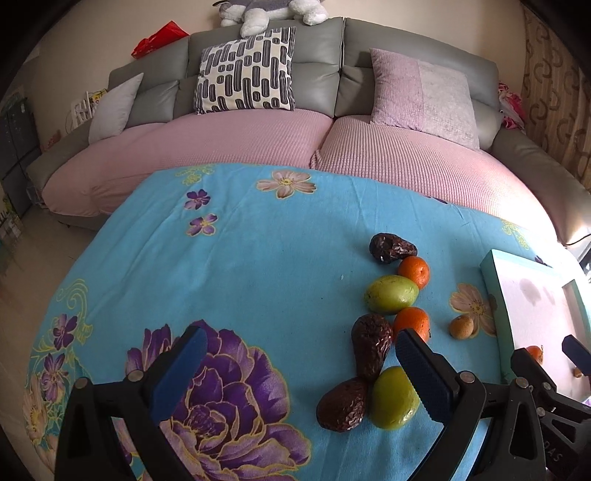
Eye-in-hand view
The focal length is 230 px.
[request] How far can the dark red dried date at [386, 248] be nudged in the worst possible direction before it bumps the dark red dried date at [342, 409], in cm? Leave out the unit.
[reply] 12.6
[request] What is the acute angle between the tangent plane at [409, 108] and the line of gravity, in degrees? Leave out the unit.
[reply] 31
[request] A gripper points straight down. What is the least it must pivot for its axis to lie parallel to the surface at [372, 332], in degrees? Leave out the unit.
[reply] 69
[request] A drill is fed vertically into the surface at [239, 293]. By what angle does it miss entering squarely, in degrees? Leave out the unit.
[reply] 0
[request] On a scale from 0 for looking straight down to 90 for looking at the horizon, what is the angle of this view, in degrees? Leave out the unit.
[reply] 44
